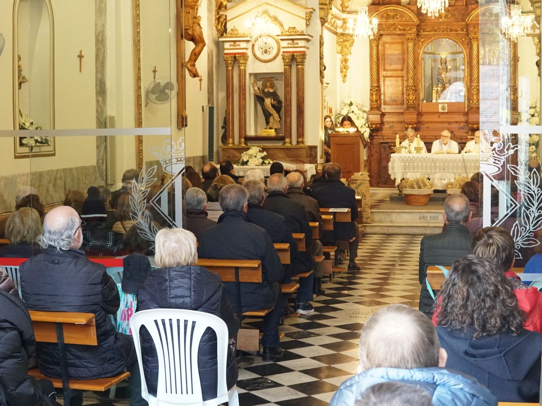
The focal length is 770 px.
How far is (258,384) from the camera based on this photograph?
16.9ft

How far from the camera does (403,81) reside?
18.6 meters

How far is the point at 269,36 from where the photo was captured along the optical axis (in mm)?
13782

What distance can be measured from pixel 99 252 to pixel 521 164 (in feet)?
9.97

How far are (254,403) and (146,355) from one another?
3.99 feet

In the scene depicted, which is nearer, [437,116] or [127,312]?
[127,312]

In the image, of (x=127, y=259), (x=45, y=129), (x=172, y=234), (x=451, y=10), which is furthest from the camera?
(x=451, y=10)

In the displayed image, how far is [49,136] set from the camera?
5691 millimetres

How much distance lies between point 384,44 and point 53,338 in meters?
15.7

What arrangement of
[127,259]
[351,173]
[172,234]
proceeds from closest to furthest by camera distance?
[172,234], [127,259], [351,173]

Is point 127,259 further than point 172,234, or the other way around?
point 127,259

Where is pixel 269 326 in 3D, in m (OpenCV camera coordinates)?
(-0.01, 0.92, 5.79)

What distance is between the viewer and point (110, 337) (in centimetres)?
403

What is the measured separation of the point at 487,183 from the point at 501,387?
2342 millimetres

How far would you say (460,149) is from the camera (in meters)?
17.9

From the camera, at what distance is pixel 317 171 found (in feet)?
44.5

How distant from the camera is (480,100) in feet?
16.9

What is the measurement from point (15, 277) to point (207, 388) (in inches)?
81.2

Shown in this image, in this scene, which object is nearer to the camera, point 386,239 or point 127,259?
point 127,259

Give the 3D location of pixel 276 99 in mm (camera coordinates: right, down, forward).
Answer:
(107, -1882, 14101)

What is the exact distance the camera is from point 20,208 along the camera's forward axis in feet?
19.0

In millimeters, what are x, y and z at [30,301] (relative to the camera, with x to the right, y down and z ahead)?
(-1255, 514, 4055)

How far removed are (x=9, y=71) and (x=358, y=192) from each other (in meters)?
6.98
